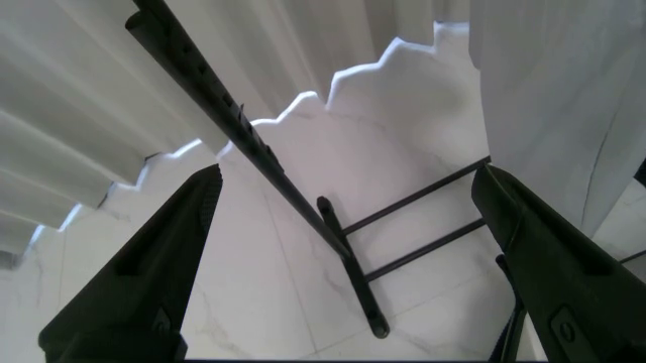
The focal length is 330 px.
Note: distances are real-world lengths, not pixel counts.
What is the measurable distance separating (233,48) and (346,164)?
0.482 meters

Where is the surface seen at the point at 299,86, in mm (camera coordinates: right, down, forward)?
(-75, -338, 1157)

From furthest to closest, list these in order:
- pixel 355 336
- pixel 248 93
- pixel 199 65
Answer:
pixel 248 93 > pixel 355 336 > pixel 199 65

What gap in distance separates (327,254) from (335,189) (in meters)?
0.204

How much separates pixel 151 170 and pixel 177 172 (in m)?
0.118

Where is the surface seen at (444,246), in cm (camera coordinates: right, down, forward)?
(31.7, 16.6, 83.3)

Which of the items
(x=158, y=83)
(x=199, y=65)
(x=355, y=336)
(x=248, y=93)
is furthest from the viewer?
(x=248, y=93)

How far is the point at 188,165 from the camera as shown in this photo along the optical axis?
120.3cm

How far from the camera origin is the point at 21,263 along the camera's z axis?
122.6cm

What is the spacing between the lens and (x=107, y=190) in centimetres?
118.2

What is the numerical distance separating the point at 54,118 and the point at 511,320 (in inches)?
50.28

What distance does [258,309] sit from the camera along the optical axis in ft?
2.932

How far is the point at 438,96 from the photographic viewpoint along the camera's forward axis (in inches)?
41.32

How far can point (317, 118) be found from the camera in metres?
1.160

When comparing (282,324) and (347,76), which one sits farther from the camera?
(347,76)

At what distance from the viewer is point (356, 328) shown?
799 mm

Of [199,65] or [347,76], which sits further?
[347,76]

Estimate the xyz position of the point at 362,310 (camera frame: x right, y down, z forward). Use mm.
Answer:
(106, 321, 813)

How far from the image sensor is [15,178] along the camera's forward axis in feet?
3.198

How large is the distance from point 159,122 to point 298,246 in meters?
0.602

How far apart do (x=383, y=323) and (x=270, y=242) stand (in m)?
0.398

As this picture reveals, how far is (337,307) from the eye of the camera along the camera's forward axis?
83.6 centimetres
